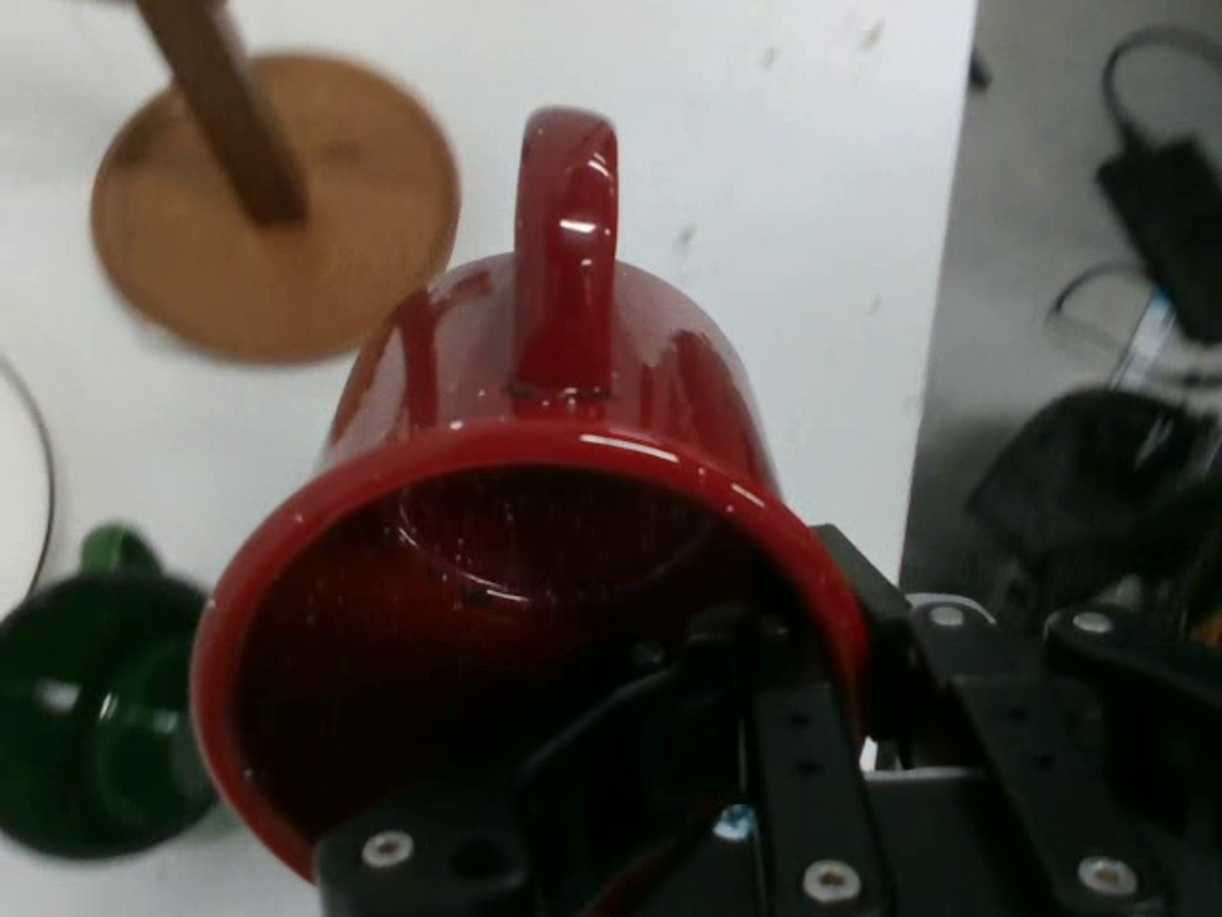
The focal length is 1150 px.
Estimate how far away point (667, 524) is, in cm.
22.7
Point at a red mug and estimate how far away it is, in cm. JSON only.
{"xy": [556, 497], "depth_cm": 22.3}
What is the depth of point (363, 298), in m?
0.45
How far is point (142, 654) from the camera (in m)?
0.41
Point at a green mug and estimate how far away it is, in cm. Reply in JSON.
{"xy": [96, 709], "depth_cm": 40.5}
